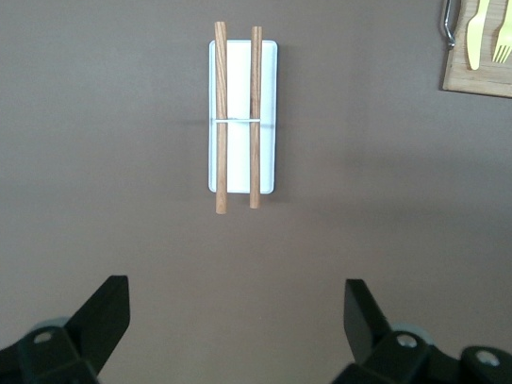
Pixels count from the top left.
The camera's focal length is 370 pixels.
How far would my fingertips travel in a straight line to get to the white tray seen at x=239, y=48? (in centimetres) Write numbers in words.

forty-four centimetres

